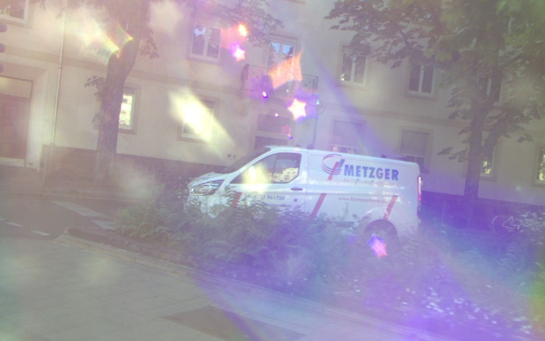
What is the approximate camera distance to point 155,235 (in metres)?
7.62

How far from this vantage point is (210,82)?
20657mm

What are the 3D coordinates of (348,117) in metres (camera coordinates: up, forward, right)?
(2.16, 21.60, 3.23)

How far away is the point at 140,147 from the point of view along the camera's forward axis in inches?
790

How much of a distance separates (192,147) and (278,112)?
12.3 ft

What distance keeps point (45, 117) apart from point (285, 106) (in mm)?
8904

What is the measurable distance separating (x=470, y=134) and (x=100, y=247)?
18023 mm

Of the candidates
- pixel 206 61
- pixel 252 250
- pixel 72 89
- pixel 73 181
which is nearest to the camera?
pixel 252 250

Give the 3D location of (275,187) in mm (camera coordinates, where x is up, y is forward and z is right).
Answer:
(-320, 9908, 70)

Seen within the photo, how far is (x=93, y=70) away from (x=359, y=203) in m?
13.0

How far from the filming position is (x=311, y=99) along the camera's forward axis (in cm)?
2050

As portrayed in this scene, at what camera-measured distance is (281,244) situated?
6289 millimetres

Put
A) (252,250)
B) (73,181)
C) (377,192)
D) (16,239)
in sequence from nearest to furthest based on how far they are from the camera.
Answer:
(252,250) → (16,239) → (377,192) → (73,181)

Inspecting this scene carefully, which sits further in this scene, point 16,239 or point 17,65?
point 17,65

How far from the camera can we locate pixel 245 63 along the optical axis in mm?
20962

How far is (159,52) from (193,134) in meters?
3.25

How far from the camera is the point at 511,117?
57.2 feet

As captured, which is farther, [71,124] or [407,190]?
[71,124]

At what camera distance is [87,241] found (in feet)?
26.1

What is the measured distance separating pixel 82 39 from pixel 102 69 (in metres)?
1.16

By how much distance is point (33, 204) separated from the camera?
12.8 meters

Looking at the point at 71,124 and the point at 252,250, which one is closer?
the point at 252,250

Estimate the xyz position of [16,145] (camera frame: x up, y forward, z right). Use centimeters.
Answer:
(85, 1928, -912)
